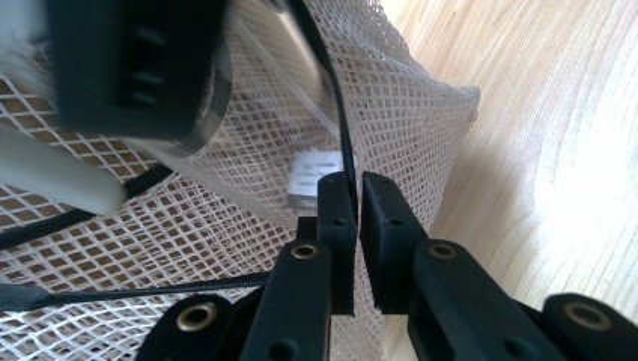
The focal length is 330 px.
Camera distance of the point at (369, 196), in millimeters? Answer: 99 mm
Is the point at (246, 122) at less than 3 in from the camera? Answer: no
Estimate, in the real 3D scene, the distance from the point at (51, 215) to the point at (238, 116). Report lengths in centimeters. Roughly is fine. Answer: 8 cm
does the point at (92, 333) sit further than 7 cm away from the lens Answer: yes
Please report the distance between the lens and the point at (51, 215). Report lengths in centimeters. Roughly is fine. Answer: 12 cm
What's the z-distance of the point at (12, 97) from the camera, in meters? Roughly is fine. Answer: 0.11 m
